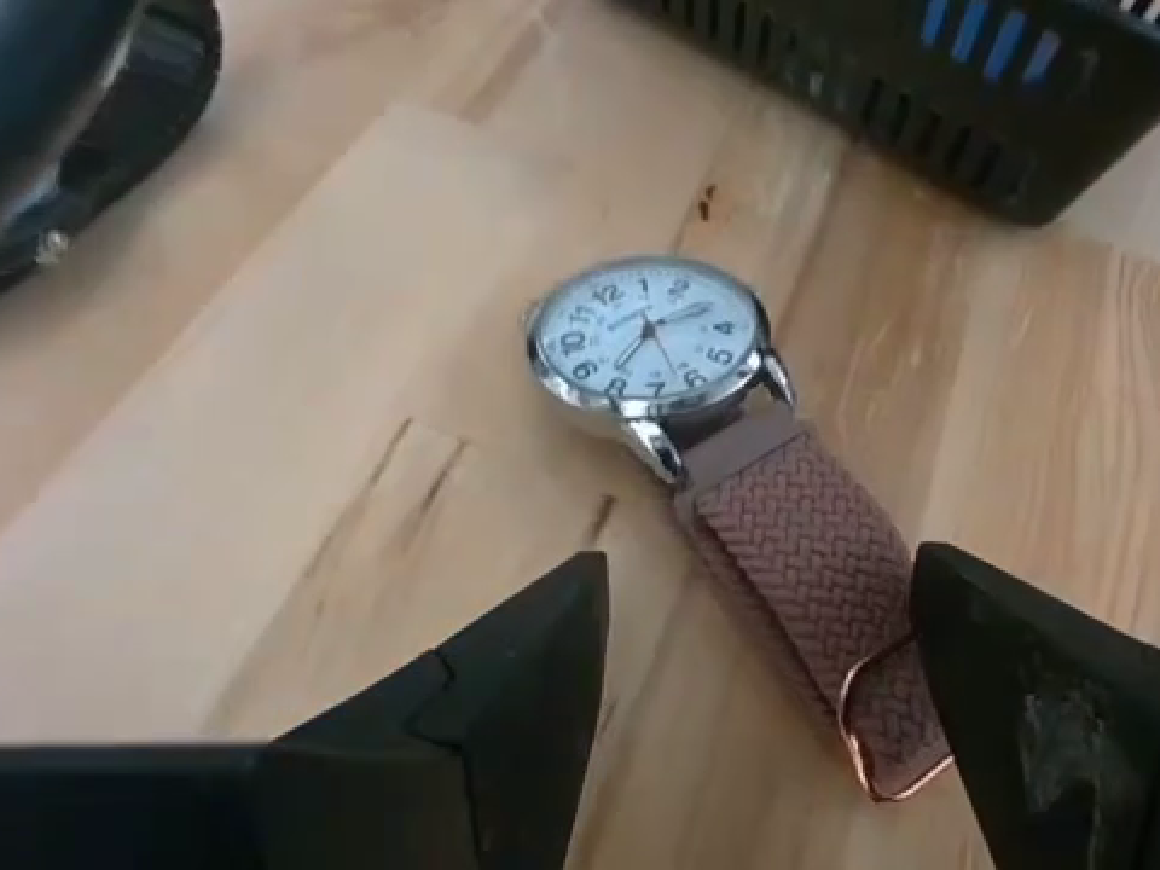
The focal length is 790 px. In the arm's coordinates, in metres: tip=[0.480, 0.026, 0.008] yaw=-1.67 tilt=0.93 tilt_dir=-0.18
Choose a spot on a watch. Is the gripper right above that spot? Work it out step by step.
Watch: at (648, 341)
Spot straight below the gripper: (771, 579)
Error right in the image ~ -0.019 m
Error up in the image ~ 0.037 m
Image right, in the arm's axes = (cos(yaw), sin(yaw)) = (cos(-1.67), sin(-1.67)) = (-0.099, -0.995)
Image up, in the arm's axes = (-sin(yaw), cos(yaw)) = (0.995, -0.099)
Move = error right * image right + error up * image up = -0.019 * (-0.099, -0.995) + 0.037 * (0.995, -0.099) = (0.039, 0.015) m
Target = tip + move = (0.480, 0.026) + (0.039, 0.015) = (0.519, 0.041) m
Distance to move = sqrt(0.039**2 + 0.015**2) = 0.042 m
Lined up (within 0.02 m)? 0.042 >= 0.02, so no
